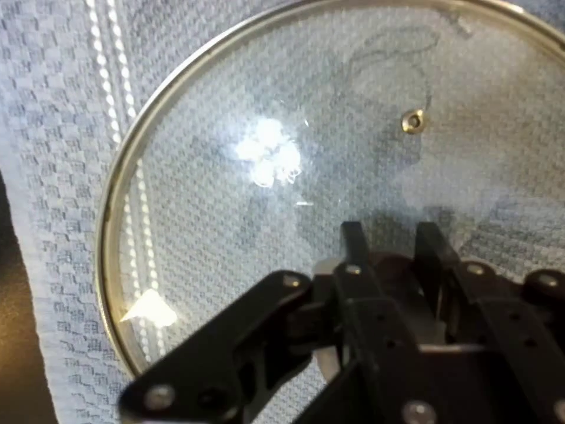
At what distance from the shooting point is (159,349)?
0.236 meters

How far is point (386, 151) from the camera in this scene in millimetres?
193

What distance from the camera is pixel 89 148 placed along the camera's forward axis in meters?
0.206

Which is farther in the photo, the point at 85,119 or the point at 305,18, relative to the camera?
the point at 85,119

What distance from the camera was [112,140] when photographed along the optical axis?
8.06 inches

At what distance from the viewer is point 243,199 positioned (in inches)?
8.13

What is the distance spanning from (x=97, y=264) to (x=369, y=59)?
162 millimetres

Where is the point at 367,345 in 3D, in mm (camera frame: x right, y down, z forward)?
(17, 27, 87)

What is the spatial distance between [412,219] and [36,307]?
19.8cm

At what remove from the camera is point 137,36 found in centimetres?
19.0

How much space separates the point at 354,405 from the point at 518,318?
1.73 inches

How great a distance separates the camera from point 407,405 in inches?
2.72

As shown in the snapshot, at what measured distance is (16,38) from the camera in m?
0.194

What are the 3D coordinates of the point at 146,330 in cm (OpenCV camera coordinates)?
(-7.1, 6.3, 23.3)

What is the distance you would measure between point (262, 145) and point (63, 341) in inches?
5.97

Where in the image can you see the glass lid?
(358, 177)

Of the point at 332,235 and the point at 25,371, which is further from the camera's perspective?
the point at 25,371

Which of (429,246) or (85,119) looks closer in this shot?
(429,246)
